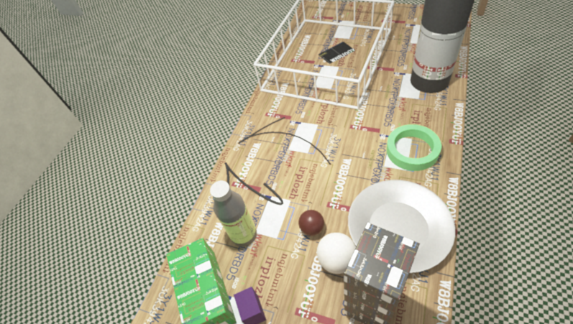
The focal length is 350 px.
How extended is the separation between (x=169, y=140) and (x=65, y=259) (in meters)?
0.691

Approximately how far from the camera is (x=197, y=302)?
53.5 cm

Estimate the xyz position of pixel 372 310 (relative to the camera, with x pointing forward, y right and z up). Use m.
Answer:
(0.468, 0.115, -0.198)

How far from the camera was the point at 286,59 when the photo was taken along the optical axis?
971 mm

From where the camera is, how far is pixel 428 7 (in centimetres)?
68.7

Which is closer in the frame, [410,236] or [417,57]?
[410,236]

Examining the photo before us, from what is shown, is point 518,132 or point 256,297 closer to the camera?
point 256,297

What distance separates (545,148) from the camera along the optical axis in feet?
4.780

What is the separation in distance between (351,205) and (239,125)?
346 millimetres

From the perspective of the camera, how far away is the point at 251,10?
2.404m

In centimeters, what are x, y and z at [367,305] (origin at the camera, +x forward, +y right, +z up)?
(46.3, 10.6, -18.9)

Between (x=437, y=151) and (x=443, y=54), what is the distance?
0.686 ft

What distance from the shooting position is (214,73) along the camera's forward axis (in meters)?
2.047

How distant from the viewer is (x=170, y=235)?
1.446 metres

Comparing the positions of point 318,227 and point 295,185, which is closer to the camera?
point 318,227

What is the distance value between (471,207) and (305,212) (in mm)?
981

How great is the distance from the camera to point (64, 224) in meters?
1.552
